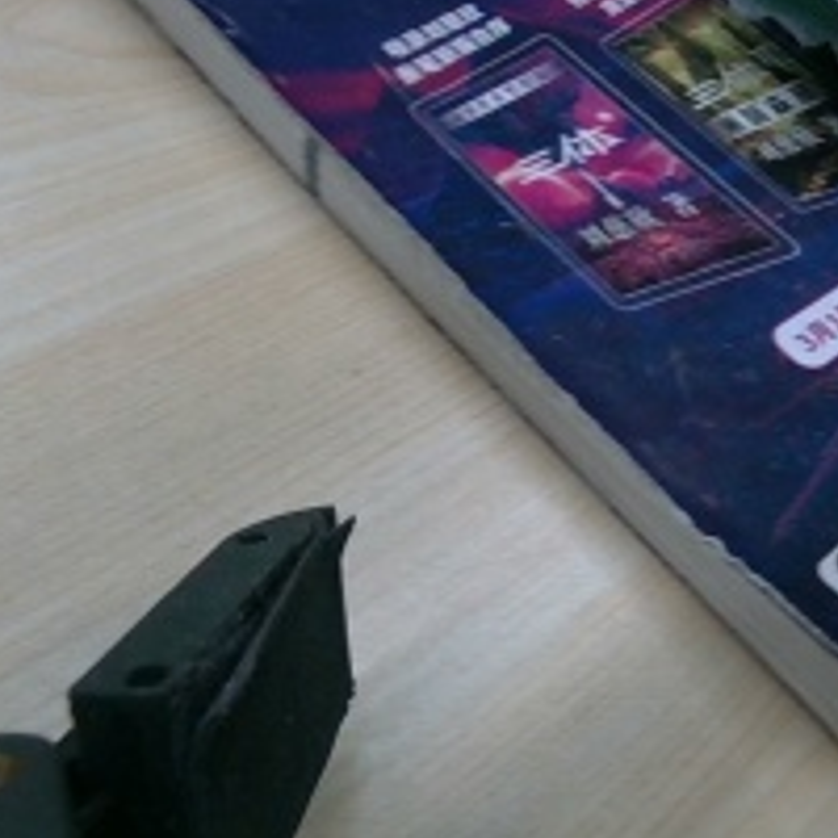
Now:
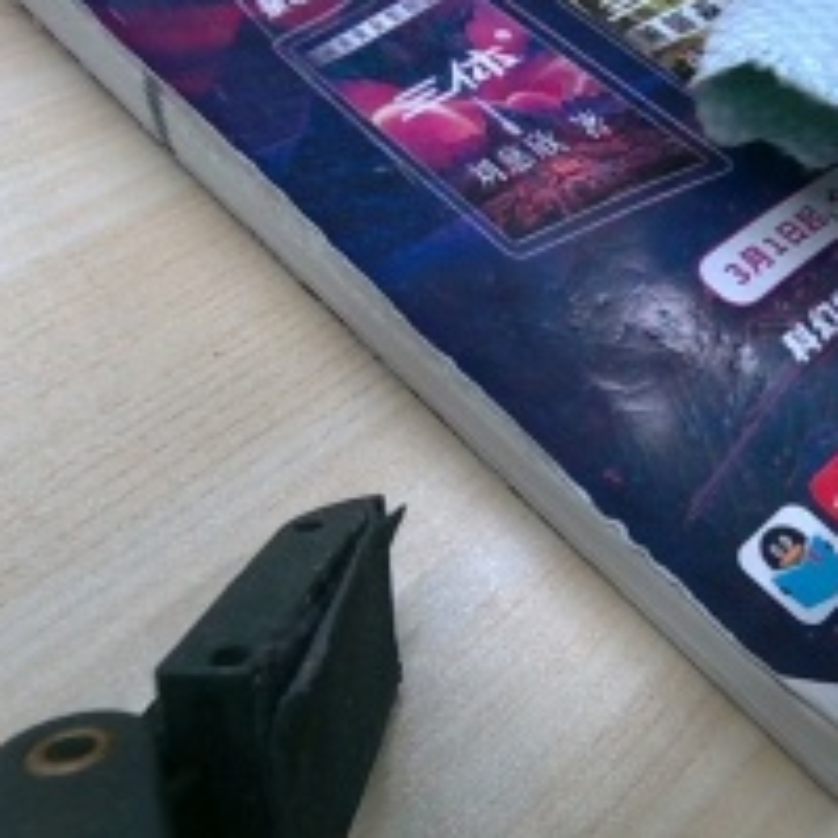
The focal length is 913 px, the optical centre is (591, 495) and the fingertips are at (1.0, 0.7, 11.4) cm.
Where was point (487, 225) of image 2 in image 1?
[597, 279]
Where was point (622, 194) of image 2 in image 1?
[709, 267]
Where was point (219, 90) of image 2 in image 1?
[368, 148]
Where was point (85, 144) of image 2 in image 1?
[236, 176]
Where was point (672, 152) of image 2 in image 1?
[749, 235]
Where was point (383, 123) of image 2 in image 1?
[505, 184]
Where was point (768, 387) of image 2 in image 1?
[835, 437]
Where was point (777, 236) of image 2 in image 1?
[837, 314]
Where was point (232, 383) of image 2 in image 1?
[369, 398]
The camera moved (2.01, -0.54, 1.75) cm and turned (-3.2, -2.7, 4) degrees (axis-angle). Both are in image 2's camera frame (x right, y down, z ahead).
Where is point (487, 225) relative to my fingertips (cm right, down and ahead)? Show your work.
Same point in image 1: (597, 279)
Lens distortion: small
Corrected for the turn = (597, 279) rotated by (3.2, 2.7, -4) degrees = (623, 223)
Parallax in x = 623 − 487 = 136 px
Pixels from centre = 623 − 591 = 32 px
Depth = (focal length × move right − pixels from centre × move ahead) ÷ parallax = (913 × 2.01 − 32 × 1.75) ÷ 136 = (1835.13 − 56) ÷ 136 = 1779.13 ÷ 136 = 13.1 cm
Right of the camera = (x − centre x) × depth ÷ focal length = (487 − 591) × 13.1 ÷ 913 = -1.5 cm
Down from the camera = (y − centre y) × depth ÷ focal length = (225 − 495) × 13.1 ÷ 913 = -3.9 cm
Offset = (right, down, depth) − fingertips = (-1.5, -3.9, 13.1) − (1.0, 0.7, 11.4) = (-2.5, -4.6, 1.7) cm
Would closing now pinch that exact spot? no
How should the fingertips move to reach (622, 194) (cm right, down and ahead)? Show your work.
Same point in image 1: (709, 267)
Lens distortion: small
Corrected for the turn = (709, 267) rotated by (3.2, 2.7, -4) degrees = (737, 201)
Parallax in x = 737 − 622 = 115 px
Pixels from centre = 737 − 591 = 146 px
Depth = (focal length × move right − pixels from centre × move ahead) ÷ parallax = (913 × 2.01 − 146 × 1.75) ÷ 115 = (1835.13 − 255.5) ÷ 115 = 1579.63 ÷ 115 = 13.7 cm
Right of the camera = (x − centre x) × depth ÷ focal length = (622 − 591) × 13.7 ÷ 913 = 0.5 cm
Down from the camera = (y − centre y) × depth ÷ focal length = (194 − 495) × 13.7 ÷ 913 = -4.5 cm
Offset = (right, down, depth) − fingertips = (0.5, -4.5, 13.7) − (1.0, 0.7, 11.4) = (-0.5, -5.2, 2.3) cm
Would closing now pinch that exact spot? no
